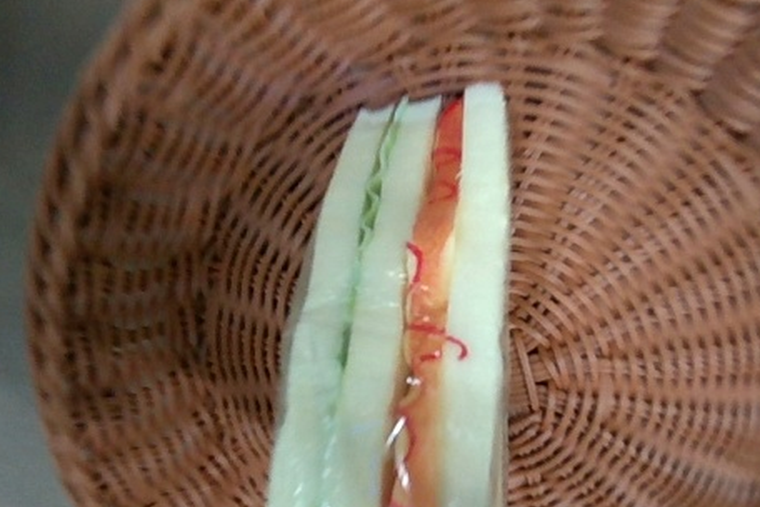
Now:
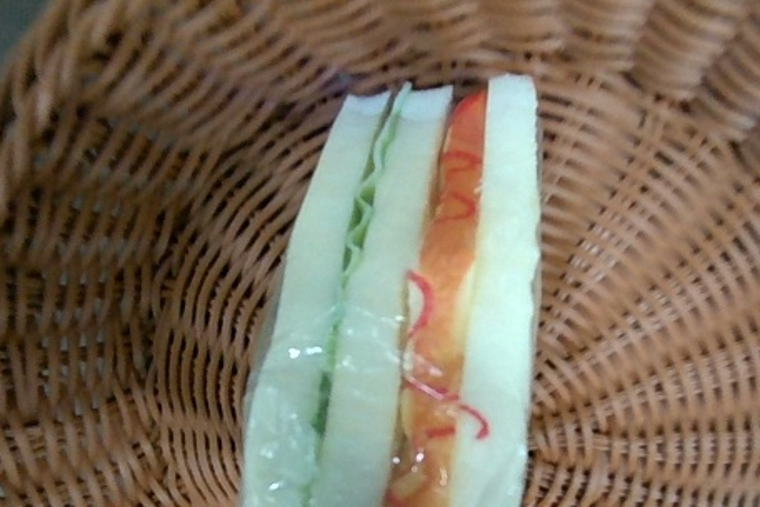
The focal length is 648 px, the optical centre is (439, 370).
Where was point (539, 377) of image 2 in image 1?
[545, 313]
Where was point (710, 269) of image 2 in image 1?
[686, 203]
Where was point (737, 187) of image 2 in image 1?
[702, 130]
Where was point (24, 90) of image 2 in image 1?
[95, 103]
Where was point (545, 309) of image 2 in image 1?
[545, 252]
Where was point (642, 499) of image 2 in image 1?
[646, 415]
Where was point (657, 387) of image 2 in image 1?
[649, 312]
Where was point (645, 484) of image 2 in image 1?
[647, 400]
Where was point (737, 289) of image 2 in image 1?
[711, 219]
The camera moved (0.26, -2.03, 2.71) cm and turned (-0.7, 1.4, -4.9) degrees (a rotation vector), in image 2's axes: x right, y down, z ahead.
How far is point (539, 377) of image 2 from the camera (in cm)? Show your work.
Match in image 1: (545, 313)
Lens distortion: small
Without the rotation = (545, 313) rotated by (0.7, -1.4, 4.9) degrees = (534, 314)
Shift in y = 314 − 377 = -63 px
Pixels from centre = 314 − 370 = -56 px
Depth = (focal length × move down − pixels from centre × move ahead) ÷ shift = (648 × (-2.03) − (-56) × 2.71) ÷ (-63) = (-1315.44 − (-151.76)) ÷ (-63) = -1163.68 ÷ (-63) = 18.5 cm
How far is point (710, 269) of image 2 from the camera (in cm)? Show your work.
Match in image 1: (686, 203)
Lens distortion: small
Without the rotation = (686, 203) rotated by (0.7, -1.4, 4.9) degrees = (682, 217)
Shift in y = 217 − 269 = -52 px
Pixels from centre = 217 − 370 = -153 px
Depth = (focal length × move down − pixels from centre × move ahead) ÷ shift = (648 × (-2.03) − (-153) × 2.71) ÷ (-52) = (-1315.44 − (-414.63)) ÷ (-52) = -900.81 ÷ (-52) = 17.3 cm
